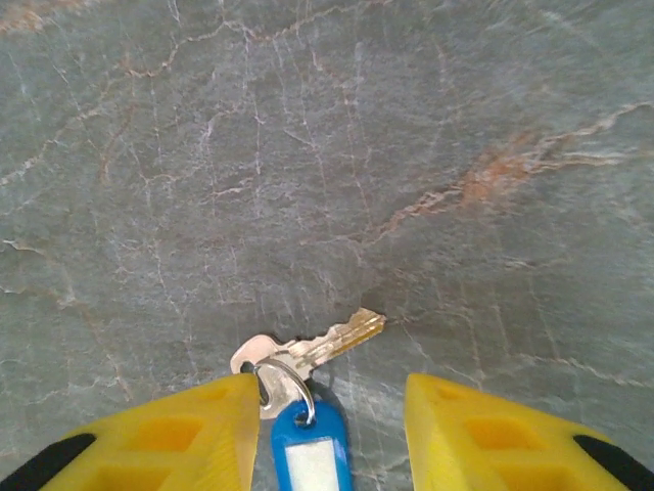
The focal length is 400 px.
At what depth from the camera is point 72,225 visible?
14.7 centimetres

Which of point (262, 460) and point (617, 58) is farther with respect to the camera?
point (262, 460)

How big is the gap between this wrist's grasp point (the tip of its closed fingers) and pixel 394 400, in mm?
27

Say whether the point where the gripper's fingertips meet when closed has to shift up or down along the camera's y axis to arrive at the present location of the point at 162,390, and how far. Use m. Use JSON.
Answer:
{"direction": "down", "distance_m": 0.018}

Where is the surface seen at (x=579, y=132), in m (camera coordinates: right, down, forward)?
(0.054, -0.024, 0.086)

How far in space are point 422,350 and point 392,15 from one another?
8.5cm

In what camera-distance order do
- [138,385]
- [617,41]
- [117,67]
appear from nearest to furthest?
[617,41]
[117,67]
[138,385]

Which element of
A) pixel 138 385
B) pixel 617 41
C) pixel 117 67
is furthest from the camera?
pixel 138 385

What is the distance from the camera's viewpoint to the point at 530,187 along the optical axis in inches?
3.60

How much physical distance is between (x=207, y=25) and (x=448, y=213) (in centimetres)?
8.6

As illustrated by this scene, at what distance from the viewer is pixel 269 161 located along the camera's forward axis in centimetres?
11.4

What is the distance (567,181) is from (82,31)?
15.2 centimetres

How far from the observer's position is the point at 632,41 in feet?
0.26

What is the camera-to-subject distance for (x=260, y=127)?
0.371ft

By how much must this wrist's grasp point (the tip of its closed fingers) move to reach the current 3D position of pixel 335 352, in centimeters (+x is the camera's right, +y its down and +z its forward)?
(0.1, -0.4, 2.1)

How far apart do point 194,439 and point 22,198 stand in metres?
0.14

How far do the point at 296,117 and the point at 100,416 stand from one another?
0.14 meters

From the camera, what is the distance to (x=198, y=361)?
0.14 metres

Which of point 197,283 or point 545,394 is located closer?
point 545,394

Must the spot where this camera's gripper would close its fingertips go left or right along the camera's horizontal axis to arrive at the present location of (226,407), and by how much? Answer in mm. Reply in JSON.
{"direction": "left", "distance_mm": 20}

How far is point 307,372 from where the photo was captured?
4.66 inches

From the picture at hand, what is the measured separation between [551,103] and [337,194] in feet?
0.18

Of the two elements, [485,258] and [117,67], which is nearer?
[485,258]

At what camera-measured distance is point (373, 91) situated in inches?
3.95

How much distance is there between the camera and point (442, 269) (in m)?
0.10

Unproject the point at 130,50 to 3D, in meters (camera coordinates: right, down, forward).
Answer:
(-0.063, -0.060, 0.125)

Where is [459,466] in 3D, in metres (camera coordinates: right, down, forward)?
(0.019, 0.033, 0.057)
